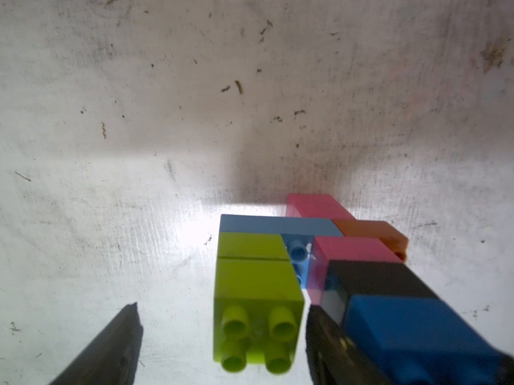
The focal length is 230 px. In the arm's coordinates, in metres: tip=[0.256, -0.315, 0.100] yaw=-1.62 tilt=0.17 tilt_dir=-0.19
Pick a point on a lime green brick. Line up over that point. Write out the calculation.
Lime green brick: pixel (257, 305)
Where the gripper would land: (223, 317)
Offset right in the image ≈ 0.011 m
Offset up in the image ≈ 0.018 m
Image right, in the arm's axes = (cos(yaw), sin(yaw)) = (cos(-1.62), sin(-1.62)) = (-0.049, -0.999)
Image up, in the arm's axes = (-sin(yaw), cos(yaw)) = (0.999, -0.049)
Move = offset right × image right + offset up × image up = 0.011 × (-0.049, -0.999) + 0.018 × (0.999, -0.049) = (0.017, -0.012) m
Target = tip + move = (0.256, -0.315) + (0.017, -0.012) = (0.273, -0.327) m
Length of the move = √(0.017² + (-0.012)²) = 0.021 m
Lined up already (within 0.02 m)? 0.021 ≥ 0.02, so no
